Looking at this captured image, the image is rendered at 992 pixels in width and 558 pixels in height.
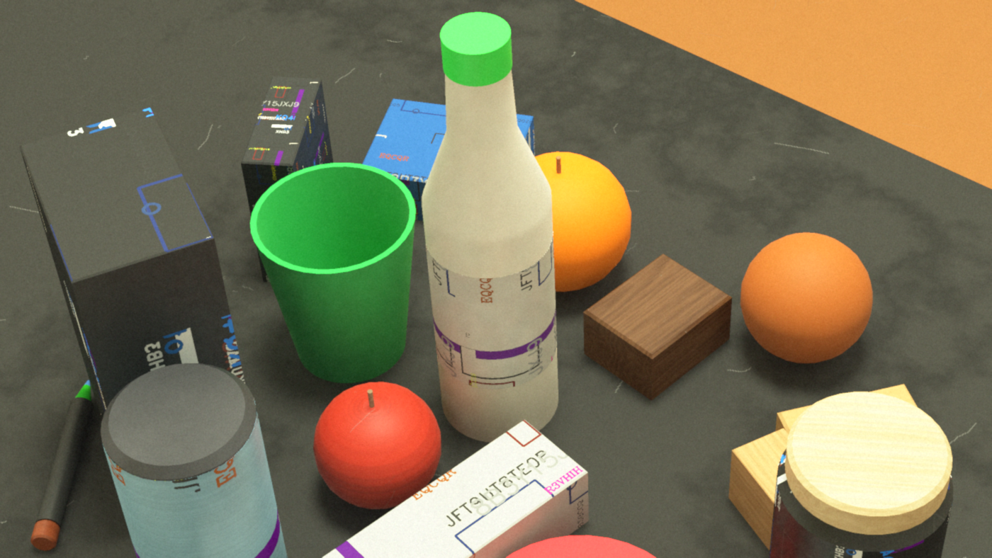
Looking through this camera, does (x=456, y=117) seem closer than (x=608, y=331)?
Yes

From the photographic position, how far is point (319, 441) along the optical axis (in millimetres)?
854

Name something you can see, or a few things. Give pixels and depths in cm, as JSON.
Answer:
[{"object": "cup", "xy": [335, 233], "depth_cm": 94.7}, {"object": "ball", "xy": [806, 297], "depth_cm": 88.8}]

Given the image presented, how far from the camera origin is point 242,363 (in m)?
0.95

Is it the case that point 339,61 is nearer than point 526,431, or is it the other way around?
point 526,431

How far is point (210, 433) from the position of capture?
0.75 metres

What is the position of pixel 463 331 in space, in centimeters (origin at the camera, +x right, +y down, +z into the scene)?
(-1.6, 2.5, 85.4)

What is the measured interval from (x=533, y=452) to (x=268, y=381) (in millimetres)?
167

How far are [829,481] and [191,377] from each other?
278 millimetres

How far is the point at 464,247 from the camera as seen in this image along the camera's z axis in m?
0.81

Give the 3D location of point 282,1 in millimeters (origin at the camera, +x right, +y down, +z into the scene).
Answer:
(-141, -184, 1189)

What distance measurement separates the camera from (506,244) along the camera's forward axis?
31.94 inches

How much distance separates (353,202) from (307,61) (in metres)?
0.23

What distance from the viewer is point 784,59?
2272mm

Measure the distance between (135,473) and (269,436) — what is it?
17.2cm

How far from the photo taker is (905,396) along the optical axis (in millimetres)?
873

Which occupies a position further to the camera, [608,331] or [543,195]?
[608,331]

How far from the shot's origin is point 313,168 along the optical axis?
0.92m
